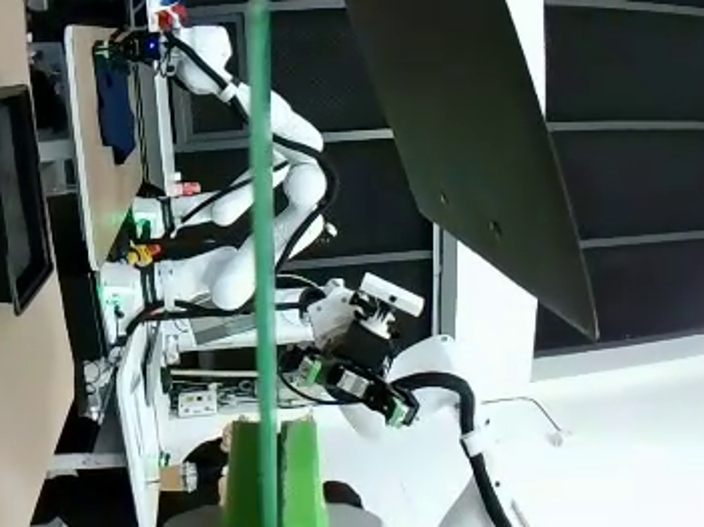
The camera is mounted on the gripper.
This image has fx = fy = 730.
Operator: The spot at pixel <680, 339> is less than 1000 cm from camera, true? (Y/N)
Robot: Y
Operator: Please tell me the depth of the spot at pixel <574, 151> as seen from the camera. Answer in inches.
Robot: Approximately 203.6 in
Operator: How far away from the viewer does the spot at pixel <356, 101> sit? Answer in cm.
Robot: Approximately 472.6 cm
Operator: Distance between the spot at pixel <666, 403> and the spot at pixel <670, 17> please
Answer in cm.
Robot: Approximately 290.9 cm
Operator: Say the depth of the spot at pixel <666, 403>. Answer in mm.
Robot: Approximately 5065 mm
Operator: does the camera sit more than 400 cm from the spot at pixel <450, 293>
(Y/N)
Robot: Y
